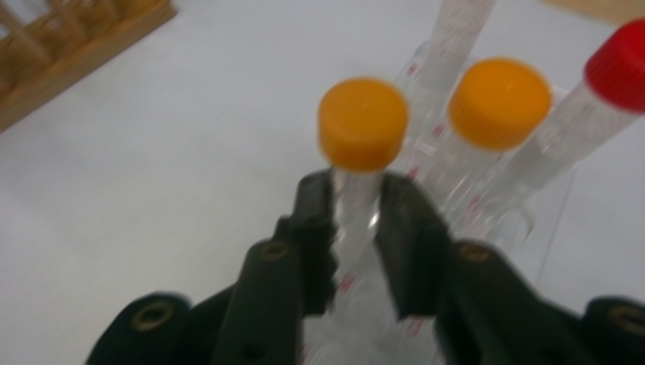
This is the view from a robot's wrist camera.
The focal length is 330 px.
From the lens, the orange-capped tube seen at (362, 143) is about 58 mm away.
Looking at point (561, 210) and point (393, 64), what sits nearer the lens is point (561, 210).
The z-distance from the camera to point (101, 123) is 230 mm.
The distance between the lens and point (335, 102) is 61 mm.
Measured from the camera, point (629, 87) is 75 mm away.
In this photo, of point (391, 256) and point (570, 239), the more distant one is point (570, 239).
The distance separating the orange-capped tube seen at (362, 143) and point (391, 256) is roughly 41 mm.
